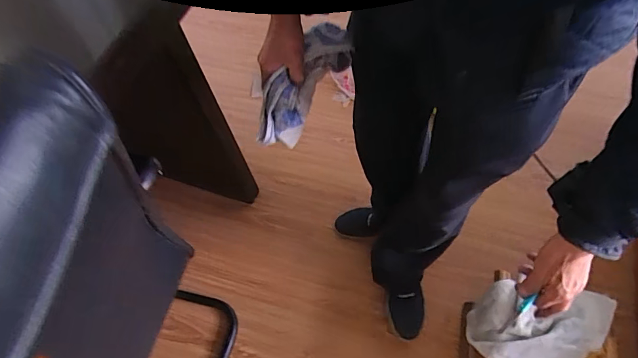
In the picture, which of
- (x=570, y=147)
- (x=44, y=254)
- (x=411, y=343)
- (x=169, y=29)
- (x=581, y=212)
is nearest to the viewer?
(x=44, y=254)

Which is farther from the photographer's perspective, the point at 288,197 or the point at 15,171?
the point at 288,197

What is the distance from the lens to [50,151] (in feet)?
1.006

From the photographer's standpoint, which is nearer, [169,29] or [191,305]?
[169,29]

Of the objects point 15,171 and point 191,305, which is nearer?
point 15,171

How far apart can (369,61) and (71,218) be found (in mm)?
518

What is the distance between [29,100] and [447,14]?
41.6cm

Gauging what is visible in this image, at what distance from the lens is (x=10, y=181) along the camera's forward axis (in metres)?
0.285

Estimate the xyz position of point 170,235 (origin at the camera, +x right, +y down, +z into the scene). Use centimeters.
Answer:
(-25.2, 9.7, 70.4)

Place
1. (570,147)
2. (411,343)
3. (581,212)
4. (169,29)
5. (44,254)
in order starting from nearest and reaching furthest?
(44,254)
(581,212)
(169,29)
(411,343)
(570,147)

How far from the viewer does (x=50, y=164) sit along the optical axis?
309mm

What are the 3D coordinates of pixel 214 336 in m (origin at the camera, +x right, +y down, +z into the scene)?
(-0.288, 0.437, 1.144)

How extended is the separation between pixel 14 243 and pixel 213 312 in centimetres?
94.5

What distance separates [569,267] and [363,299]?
2.328ft

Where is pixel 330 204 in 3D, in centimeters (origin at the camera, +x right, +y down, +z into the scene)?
(3.8, 8.5, 135.6)

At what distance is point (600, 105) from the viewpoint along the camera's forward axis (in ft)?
4.011

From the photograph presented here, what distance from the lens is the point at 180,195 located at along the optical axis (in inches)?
50.51

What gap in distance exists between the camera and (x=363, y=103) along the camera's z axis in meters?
0.802

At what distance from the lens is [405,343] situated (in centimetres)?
110.7

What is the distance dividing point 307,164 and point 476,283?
661 millimetres

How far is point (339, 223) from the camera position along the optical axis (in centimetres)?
129.8

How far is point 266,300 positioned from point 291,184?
399mm

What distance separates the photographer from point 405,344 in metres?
1.106
